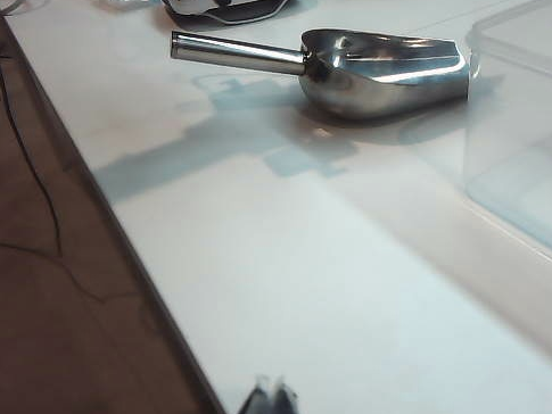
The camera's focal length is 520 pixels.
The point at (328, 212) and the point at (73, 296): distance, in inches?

45.6 inches

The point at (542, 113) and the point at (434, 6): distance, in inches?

15.6 inches

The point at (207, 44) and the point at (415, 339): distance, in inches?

9.6 inches

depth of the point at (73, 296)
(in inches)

52.5 inches

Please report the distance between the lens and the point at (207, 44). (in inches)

14.5 inches

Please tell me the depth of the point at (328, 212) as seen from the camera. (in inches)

13.0 inches

